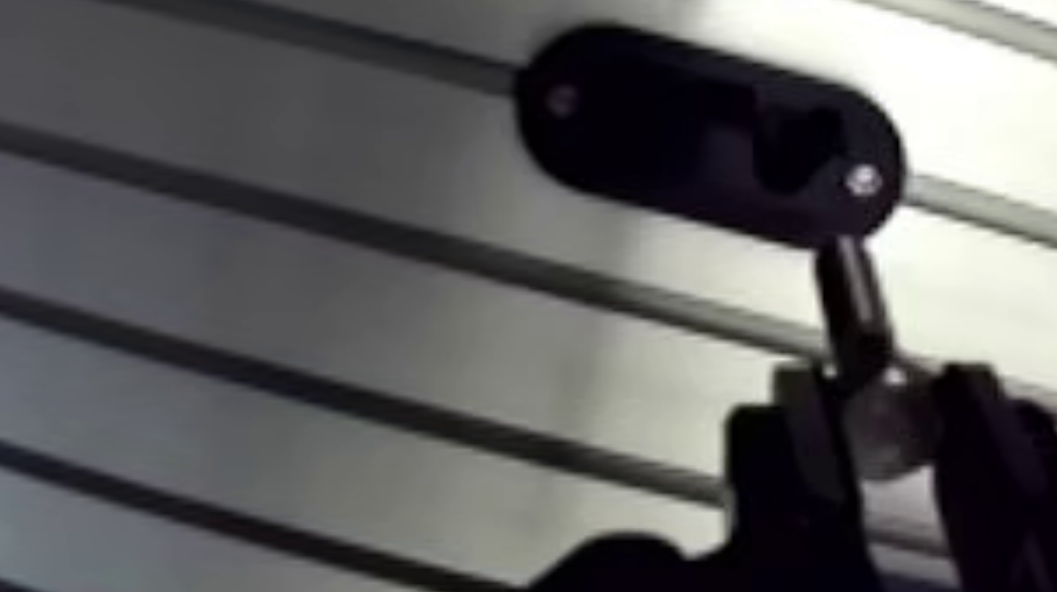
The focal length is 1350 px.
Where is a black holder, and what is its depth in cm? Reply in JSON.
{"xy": [712, 134], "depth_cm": 34.5}
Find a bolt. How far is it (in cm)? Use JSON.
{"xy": [852, 334], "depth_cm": 19.2}
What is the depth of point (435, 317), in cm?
37.0
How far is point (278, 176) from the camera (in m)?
0.36
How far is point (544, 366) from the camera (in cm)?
37.4
